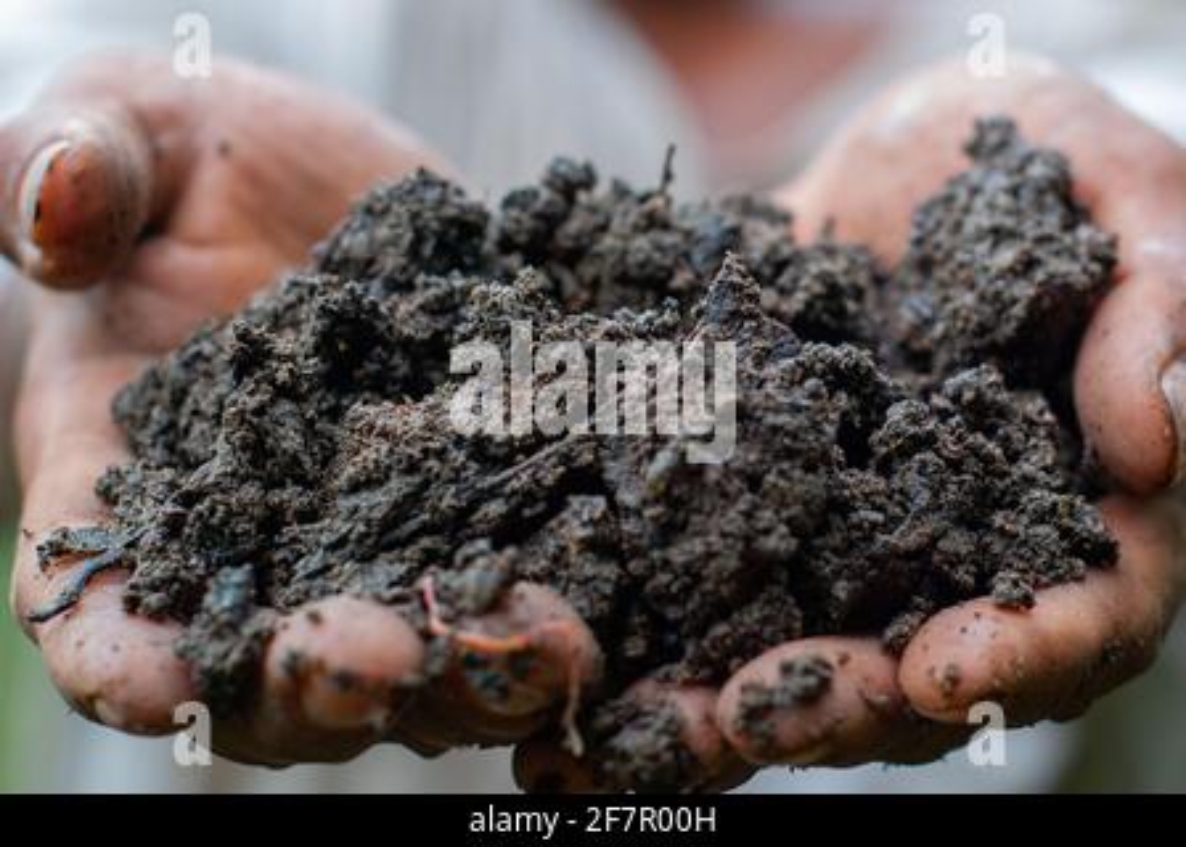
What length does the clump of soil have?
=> 155 mm
